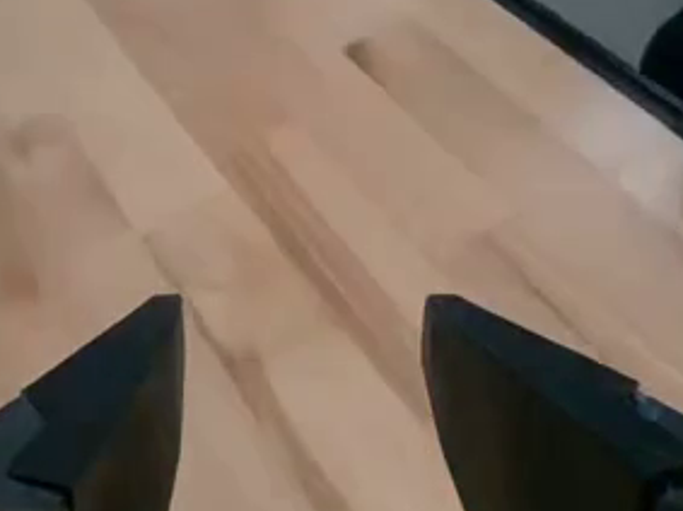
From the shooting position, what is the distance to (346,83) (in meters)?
0.389

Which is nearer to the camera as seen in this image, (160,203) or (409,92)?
(160,203)

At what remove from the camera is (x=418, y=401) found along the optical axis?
11.38 inches

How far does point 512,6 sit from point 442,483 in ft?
0.889

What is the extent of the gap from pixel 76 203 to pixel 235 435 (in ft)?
0.436

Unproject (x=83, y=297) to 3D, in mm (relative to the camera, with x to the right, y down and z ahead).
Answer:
(-105, 17, 309)

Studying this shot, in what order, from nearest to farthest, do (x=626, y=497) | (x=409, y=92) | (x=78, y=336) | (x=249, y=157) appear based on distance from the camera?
(x=626, y=497) < (x=78, y=336) < (x=249, y=157) < (x=409, y=92)

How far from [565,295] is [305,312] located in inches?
3.99

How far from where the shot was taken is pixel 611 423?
7.3 cm

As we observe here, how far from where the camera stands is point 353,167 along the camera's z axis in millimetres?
356

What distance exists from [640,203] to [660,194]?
10 millimetres

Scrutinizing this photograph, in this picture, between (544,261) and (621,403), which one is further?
(544,261)

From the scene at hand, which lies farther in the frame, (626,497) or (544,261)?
(544,261)

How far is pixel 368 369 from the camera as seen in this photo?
296mm

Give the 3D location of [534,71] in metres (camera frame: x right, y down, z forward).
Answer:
(0.094, -0.091, 0.396)

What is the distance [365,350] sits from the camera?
301 mm

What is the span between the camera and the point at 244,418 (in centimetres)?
28.3

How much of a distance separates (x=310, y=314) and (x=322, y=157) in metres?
0.084

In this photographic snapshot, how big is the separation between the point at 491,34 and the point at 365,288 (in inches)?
6.80

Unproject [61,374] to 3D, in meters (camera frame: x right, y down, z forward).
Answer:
(-0.028, 0.012, 0.077)

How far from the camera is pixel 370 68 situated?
395 millimetres

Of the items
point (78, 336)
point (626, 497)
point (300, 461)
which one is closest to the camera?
point (626, 497)

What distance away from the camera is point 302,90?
0.385 m
